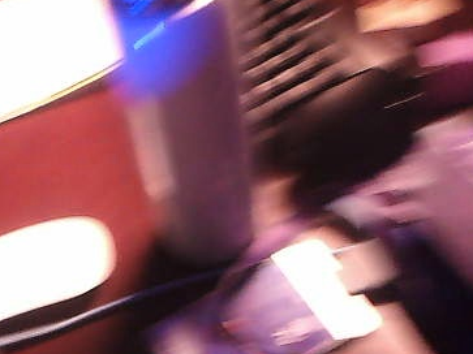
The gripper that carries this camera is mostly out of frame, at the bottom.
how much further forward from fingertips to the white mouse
20.5 cm
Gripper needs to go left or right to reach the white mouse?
left
